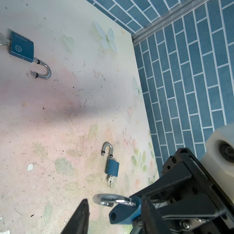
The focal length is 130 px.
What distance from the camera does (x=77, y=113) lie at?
0.323 meters

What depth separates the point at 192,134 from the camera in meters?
0.615

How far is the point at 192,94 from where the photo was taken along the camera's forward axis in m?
0.600

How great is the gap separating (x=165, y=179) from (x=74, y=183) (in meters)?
0.215

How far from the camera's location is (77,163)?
0.297m

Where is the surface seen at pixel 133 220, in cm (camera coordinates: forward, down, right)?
(11.6, 9.1, 1.5)

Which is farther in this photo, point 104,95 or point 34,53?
point 104,95

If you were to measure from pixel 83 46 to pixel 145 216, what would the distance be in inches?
16.01

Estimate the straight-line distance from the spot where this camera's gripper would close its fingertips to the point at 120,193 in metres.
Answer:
0.349

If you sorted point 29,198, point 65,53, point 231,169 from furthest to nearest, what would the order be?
point 65,53 → point 29,198 → point 231,169

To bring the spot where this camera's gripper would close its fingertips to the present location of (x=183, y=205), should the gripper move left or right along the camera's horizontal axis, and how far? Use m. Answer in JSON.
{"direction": "right", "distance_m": 0.067}

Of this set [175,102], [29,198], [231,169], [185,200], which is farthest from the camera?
[175,102]

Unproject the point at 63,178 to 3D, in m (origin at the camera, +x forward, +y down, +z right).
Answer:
(0.264, 0.120, -0.112)

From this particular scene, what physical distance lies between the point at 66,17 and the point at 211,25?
1.760 feet

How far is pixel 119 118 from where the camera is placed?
18.31 inches

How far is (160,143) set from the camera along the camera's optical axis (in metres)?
0.706

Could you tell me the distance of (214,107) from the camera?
0.557m

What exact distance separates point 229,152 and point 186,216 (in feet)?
0.228

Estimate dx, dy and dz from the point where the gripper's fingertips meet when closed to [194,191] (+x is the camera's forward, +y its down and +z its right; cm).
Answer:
(4.8, 1.8, 8.7)

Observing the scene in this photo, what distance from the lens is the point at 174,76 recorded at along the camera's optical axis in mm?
635

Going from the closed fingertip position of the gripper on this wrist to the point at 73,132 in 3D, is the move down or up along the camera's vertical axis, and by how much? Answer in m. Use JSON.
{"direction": "up", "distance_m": 0.022}

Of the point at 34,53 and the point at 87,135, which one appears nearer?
the point at 34,53

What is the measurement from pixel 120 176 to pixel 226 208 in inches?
12.56

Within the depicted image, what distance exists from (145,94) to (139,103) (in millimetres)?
136

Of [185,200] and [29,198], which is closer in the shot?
[185,200]

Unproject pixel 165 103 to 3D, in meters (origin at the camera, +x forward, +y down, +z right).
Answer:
(0.670, -0.058, 0.246)

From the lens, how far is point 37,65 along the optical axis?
270 mm
